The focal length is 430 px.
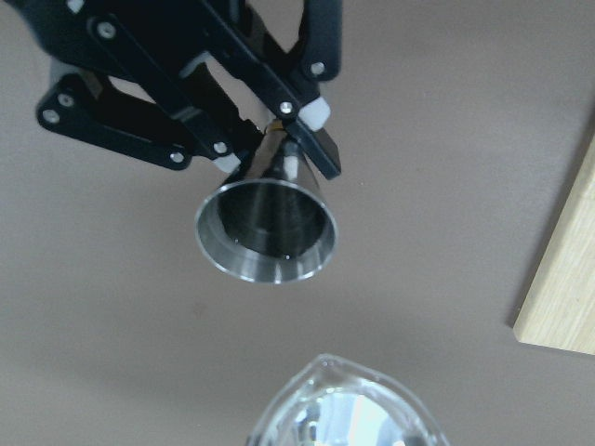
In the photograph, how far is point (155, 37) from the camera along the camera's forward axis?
5.67 inches

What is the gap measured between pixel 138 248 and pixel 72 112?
258 mm

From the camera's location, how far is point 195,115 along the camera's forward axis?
16.5cm

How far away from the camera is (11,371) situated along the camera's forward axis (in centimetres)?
51.5

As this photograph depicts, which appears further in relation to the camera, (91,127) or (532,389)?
(532,389)

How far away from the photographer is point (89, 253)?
1.361ft

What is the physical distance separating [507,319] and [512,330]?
0.014 m

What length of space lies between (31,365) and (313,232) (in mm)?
500

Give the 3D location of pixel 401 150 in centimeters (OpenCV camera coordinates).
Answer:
(7.8, -5.4, 32.6)

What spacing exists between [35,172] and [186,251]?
14.9 cm

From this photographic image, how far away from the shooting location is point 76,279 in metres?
0.433

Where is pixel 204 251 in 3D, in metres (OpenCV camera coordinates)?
(-0.032, 0.010, 0.147)

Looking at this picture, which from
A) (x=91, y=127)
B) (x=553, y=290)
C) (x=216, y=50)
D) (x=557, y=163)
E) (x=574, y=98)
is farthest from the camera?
(x=553, y=290)

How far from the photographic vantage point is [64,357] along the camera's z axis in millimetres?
490

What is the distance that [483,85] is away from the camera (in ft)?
0.974

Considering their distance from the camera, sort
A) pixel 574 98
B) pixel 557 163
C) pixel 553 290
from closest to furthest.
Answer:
pixel 574 98
pixel 557 163
pixel 553 290

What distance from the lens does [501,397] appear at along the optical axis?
0.423 m

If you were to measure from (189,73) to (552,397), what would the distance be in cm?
44.5

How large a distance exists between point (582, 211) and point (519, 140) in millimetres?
69

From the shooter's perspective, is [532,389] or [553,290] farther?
[532,389]

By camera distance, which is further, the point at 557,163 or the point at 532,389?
the point at 532,389

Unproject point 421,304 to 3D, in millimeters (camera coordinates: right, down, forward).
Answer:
(111, 75, 387)

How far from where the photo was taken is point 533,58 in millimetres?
285
